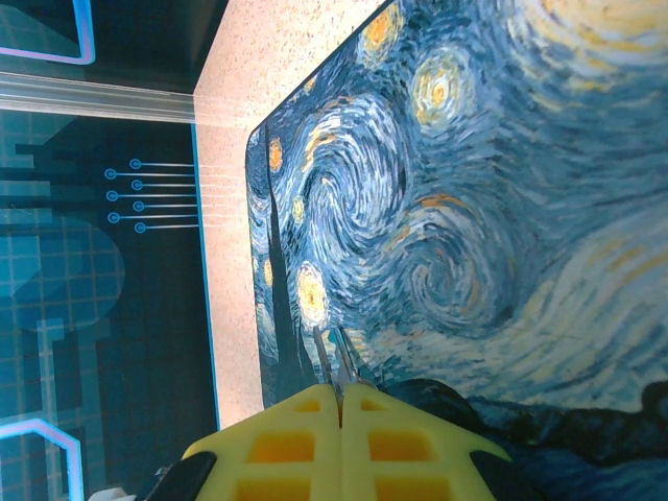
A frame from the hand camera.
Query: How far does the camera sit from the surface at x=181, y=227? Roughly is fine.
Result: 72 centimetres.
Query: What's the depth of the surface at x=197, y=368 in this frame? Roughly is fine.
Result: 71 centimetres.
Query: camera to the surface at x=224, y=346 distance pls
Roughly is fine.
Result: 58 centimetres.
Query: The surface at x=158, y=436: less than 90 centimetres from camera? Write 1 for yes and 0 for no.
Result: 1
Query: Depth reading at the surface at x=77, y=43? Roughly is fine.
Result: 55 centimetres.
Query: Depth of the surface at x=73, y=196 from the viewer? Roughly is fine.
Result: 65 centimetres.
